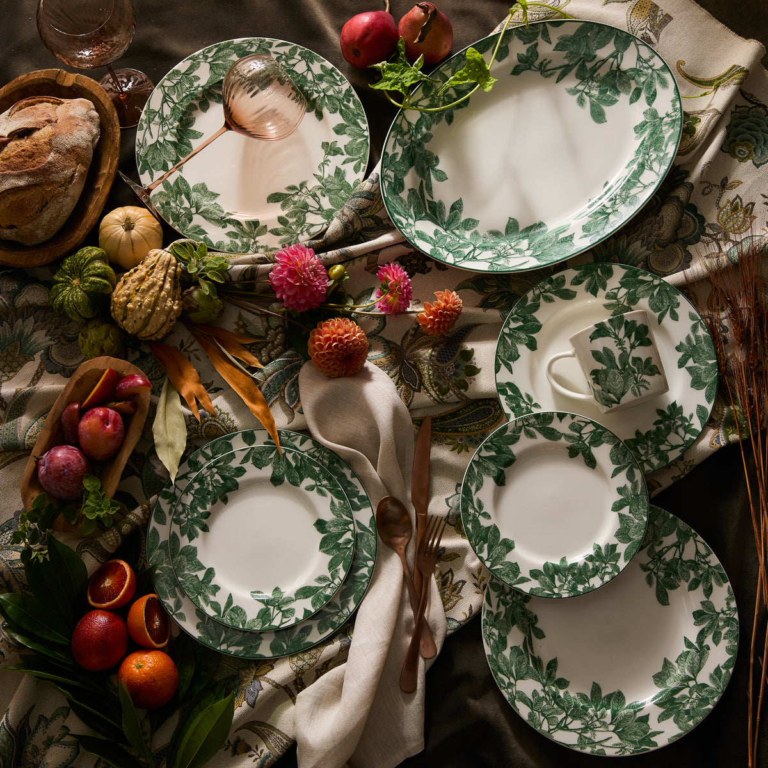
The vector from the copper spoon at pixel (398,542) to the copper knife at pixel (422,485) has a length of 6.8 centimetres.
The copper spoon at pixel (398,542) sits 89.6 centimetres from the camera.
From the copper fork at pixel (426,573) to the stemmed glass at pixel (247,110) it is 54.3 centimetres.
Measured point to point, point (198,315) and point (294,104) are 25.8 centimetres apart.
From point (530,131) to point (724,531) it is 50.6 centimetres.
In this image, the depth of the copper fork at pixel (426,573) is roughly 89.4 centimetres.
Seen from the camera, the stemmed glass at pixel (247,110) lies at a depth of 89.4 centimetres.
